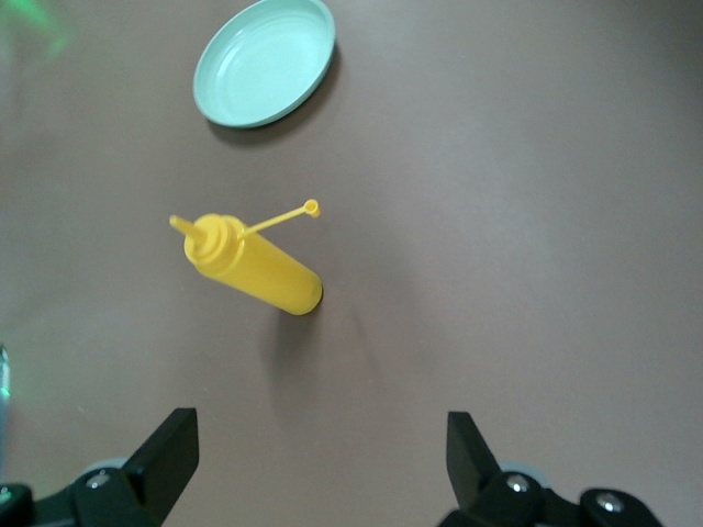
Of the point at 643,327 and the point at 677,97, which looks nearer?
the point at 643,327

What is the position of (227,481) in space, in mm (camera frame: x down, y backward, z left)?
(201, -392, 117)

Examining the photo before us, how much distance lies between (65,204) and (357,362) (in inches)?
19.99

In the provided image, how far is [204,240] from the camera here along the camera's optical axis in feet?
0.951

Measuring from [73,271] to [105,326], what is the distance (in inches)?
4.38

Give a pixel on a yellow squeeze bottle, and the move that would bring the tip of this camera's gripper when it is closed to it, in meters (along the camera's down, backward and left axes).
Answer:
(259,269), offset (-0.057, -0.159, 0.061)

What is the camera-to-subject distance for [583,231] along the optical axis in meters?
0.353

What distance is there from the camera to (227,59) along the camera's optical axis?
57.3cm

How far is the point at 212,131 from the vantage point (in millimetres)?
549

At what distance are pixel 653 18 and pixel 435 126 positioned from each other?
0.711 ft

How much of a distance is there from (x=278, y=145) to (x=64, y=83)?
0.484m

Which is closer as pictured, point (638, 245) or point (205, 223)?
point (205, 223)

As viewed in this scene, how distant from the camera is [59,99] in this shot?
2.309 feet

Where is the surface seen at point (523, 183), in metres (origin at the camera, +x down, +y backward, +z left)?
(-0.074, -0.384, -0.153)

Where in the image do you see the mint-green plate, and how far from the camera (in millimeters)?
(264, 62), 549 millimeters

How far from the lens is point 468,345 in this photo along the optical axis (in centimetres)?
35.7

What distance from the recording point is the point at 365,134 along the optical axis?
46.2 cm

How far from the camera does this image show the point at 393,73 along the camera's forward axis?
47.6cm

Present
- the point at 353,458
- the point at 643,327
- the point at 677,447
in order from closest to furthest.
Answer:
the point at 677,447 → the point at 643,327 → the point at 353,458
